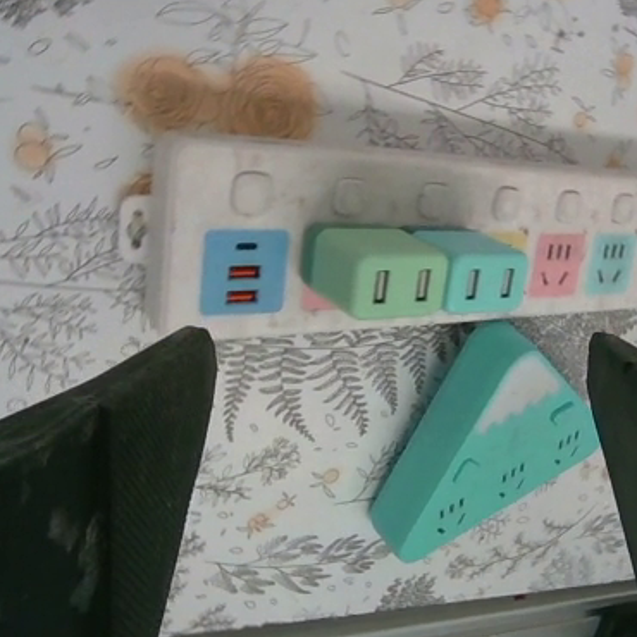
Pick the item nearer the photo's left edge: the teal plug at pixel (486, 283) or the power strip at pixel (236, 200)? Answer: the power strip
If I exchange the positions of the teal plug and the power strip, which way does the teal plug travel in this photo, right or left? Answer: left
